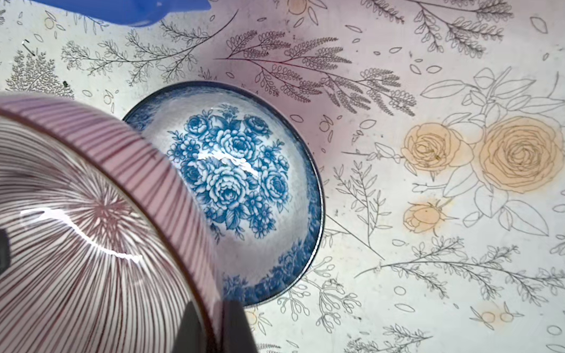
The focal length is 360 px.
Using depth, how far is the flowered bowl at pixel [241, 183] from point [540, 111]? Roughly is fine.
0.16 m.
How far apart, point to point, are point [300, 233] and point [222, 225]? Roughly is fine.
0.06 m.
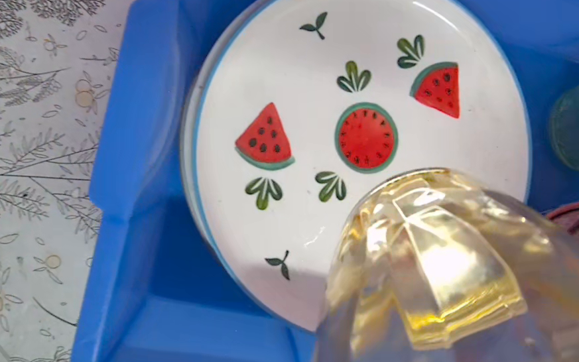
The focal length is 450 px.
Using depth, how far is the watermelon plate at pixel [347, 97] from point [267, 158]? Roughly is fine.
0.06 m.
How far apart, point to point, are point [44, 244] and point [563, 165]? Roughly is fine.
0.37 m.
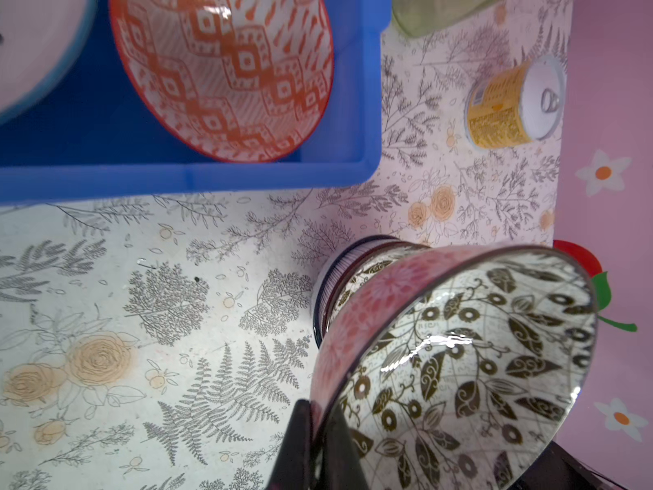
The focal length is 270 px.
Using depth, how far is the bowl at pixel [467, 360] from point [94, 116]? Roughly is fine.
0.26 m.
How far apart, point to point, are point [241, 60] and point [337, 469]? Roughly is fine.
0.23 m.
